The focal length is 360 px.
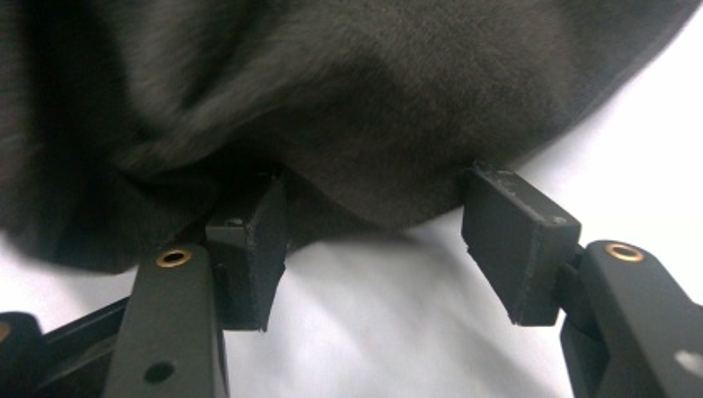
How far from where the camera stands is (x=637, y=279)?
6.4 centimetres

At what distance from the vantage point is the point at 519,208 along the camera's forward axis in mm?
82

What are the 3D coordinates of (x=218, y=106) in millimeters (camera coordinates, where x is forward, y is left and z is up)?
(76, 28, 20)

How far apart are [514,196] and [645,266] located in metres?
0.028

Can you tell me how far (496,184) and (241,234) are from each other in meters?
0.064

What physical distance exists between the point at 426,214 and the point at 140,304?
8.6cm

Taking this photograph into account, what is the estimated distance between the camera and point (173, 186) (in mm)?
98

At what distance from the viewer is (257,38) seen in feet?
0.241

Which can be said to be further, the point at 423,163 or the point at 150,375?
the point at 423,163

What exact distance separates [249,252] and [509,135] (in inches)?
3.17

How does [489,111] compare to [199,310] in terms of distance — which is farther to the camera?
[489,111]

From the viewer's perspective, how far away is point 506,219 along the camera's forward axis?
8.6 centimetres

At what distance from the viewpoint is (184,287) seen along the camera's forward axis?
0.065 m

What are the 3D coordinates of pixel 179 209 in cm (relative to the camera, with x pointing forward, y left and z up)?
(10.0, 4.7, -0.3)

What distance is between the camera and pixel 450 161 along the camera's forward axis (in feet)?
0.343

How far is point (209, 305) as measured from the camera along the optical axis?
2.43 inches

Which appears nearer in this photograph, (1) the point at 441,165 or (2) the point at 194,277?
(2) the point at 194,277

